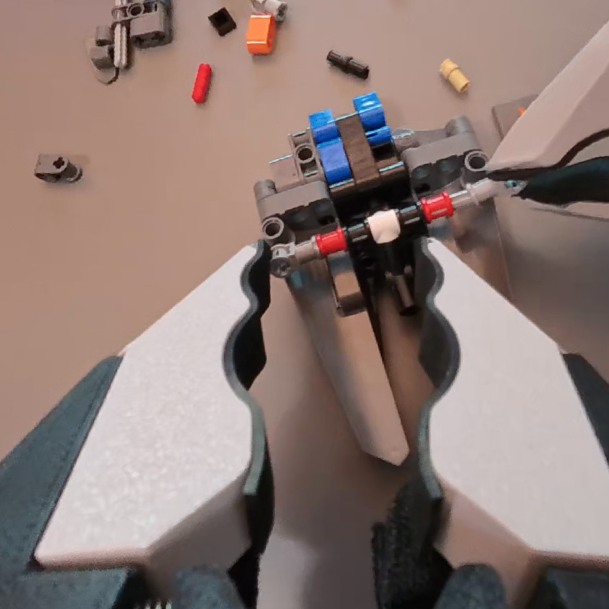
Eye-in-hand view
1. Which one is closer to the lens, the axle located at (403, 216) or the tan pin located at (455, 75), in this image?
the axle
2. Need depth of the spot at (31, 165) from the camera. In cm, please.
21 cm
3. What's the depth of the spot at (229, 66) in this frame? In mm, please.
203 mm
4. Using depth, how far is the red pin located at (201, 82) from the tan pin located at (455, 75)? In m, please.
0.09 m
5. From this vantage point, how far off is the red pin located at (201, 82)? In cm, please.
20 cm
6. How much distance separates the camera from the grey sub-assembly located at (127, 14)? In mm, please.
209 mm
